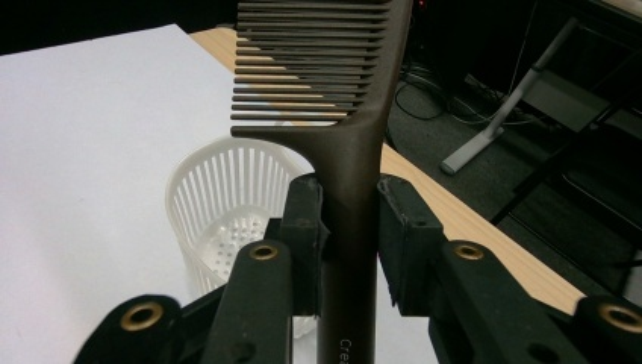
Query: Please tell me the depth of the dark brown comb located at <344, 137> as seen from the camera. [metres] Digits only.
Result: 0.080
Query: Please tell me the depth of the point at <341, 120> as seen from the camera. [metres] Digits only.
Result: 0.082
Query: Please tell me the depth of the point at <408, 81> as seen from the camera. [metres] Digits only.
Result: 1.807
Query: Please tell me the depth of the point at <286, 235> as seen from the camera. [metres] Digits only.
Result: 0.071
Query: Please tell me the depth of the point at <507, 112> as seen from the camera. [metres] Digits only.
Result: 1.427
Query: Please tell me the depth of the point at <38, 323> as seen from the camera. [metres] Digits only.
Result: 0.222
